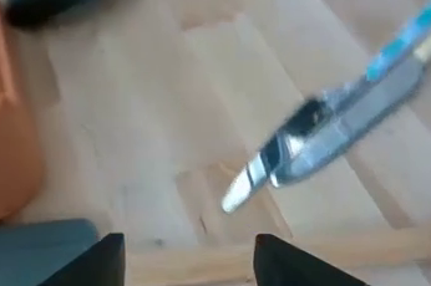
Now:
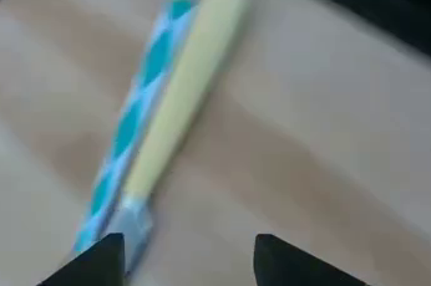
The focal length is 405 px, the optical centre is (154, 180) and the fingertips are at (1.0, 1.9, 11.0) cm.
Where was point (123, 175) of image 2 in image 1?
[419, 40]
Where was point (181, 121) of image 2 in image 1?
out of view
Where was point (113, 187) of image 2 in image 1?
[407, 45]
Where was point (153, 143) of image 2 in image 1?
out of view
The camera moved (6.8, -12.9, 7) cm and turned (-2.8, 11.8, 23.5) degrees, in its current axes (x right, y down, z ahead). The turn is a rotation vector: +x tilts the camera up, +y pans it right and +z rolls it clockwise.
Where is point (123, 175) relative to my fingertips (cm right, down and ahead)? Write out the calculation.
Match in image 1: (419, 40)
Lens distortion: small
Without the rotation = (419, 40) rotated by (2.8, -11.8, -23.5) degrees = (246, -41)
Shift in y = -41 - 175 = -216 px
Pixels from centre = -41 - 180 = -221 px
Depth = (focal length * move down - pixels from centre * move ahead) / shift = (405 * (-12.9) - (-221) * 7) / (-216) = (-5224.5 - (-1547)) / (-216) = -3677.5 / (-216) = 17.0 cm
Right of the camera = (x - centre x) * depth / focal length = (123 - 154) * 17.0 / 405 = -1.3 cm
Down from the camera = (y - centre y) * depth / focal length = (175 - 180) * 17.0 / 405 = -0.2 cm
Offset = (right, down, depth) - fingertips = (-1.3, -0.2, 17.0) - (1.0, 1.9, 11.0) = (-2.3, -2.1, 6.0) cm
Would closing now pinch that exact spot? no
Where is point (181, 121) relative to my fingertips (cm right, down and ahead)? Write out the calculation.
Match in image 1: out of view, so can't triangulate
Depth ~ 16.8 cm
Right of the camera = (x - centre x) * depth / focal length = (181 - 154) * 16.8 / 405 = 1.1 cm
Down from the camera = (y - centre y) * depth / focal length = (121 - 180) * 16.8 / 405 = -2.4 cm
Offset = (right, down, depth) - fingertips = (1.1, -2.4, 16.8) - (1.0, 1.9, 11.0) = (0.1, -4.3, 5.8) cm
Would closing now pinch that exact spot? no
